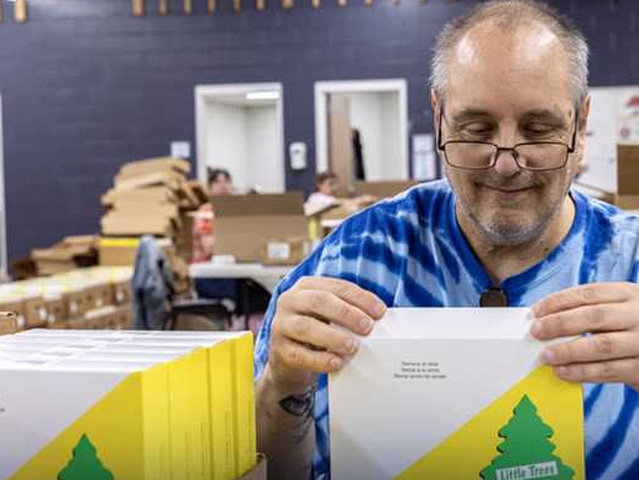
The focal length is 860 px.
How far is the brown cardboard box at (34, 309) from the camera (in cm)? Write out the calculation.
Edge pixels: (34, 294), (34, 327)
Real span ≈ 18.3 cm
Span in pixels = 327 - 294 = 33 px
Distance from the camera = focal length · real span / span in pixels = 860 · 18.3 / 33 = 476.9 cm
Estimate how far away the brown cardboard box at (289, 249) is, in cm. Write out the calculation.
Edge pixels: (259, 253), (311, 250)
Real span ≈ 28.7 cm
Span in pixels = √((311 - 259)² + (253 - 250)²) = 52 px
Distance from the camera = focal length · real span / span in pixels = 860 · 28.7 / 52 = 474.7 cm
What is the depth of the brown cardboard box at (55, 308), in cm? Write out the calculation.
Edge pixels: (55, 292), (55, 327)
Real span ≈ 20.0 cm
Span in pixels = 327 - 292 = 35 px
Distance from the camera = focal length · real span / span in pixels = 860 · 20.0 / 35 = 491.4 cm
